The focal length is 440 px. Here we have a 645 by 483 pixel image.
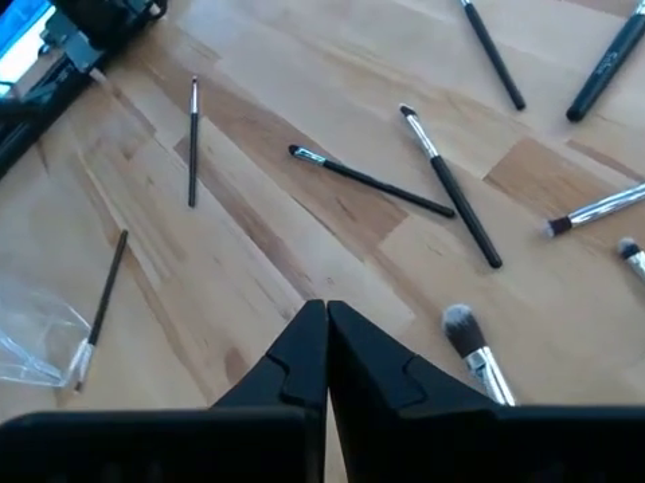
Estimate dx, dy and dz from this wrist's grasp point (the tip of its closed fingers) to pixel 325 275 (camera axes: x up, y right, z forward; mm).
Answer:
(-4, -1, 181)

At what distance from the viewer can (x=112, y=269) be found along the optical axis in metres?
0.372

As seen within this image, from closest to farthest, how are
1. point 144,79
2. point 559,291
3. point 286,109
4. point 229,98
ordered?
point 559,291, point 286,109, point 229,98, point 144,79

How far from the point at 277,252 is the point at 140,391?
14.5 centimetres

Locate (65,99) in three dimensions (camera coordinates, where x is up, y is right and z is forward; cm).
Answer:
(17.9, -32.5, 51.9)

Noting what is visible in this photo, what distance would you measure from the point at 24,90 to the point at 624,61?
0.675 meters

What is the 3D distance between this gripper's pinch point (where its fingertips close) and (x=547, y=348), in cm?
16.3

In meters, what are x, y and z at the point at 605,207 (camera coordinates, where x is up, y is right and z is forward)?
(0.018, 0.148, 0.237)

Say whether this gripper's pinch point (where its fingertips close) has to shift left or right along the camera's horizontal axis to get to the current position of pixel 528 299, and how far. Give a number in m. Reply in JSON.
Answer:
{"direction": "right", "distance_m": 0.107}

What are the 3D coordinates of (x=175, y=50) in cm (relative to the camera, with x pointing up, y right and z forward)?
(21.6, -16.7, 47.6)

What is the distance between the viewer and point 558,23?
297 mm

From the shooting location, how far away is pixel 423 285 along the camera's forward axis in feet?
0.860

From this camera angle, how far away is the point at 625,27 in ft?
0.881

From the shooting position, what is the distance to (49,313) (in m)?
0.383

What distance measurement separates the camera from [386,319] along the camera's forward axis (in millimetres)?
262

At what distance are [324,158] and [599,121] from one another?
0.171 meters

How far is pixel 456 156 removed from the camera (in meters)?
0.288

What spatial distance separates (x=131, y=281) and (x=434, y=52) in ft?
1.000

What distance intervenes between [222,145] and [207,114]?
0.048 metres

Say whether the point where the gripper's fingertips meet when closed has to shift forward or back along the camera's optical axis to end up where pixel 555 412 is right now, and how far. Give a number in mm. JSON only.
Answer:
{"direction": "back", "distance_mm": 73}

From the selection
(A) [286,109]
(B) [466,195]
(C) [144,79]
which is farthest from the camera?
(C) [144,79]

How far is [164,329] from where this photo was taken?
32.5cm

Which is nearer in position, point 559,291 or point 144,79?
point 559,291

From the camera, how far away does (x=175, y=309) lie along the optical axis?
0.329 meters

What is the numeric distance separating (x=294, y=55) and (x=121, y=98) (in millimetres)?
227

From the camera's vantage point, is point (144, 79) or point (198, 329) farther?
point (144, 79)

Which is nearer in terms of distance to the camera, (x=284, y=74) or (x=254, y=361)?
(x=254, y=361)
